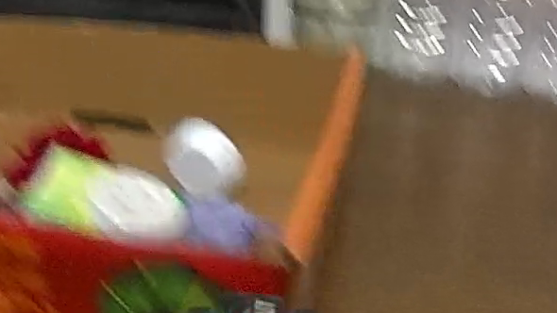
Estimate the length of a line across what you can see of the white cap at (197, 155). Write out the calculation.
Real size ≈ 4.7 cm
Endpoints: (172, 130), (232, 190)
Apparent size = √((232 − 172)² + (190 − 130)²) = 85 px
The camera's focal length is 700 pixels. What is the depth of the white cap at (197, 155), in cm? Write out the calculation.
Depth = focal length × real size ÷ apparent size = 700 × 4.7 ÷ 85 = 38.7 cm
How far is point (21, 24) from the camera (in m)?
0.464
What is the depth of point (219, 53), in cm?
43.8
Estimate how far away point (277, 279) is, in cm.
22.2
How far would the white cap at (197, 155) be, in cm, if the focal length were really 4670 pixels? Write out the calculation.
Depth = focal length × real size ÷ apparent size = 4670 × 4.7 ÷ 85 = 258.2 cm
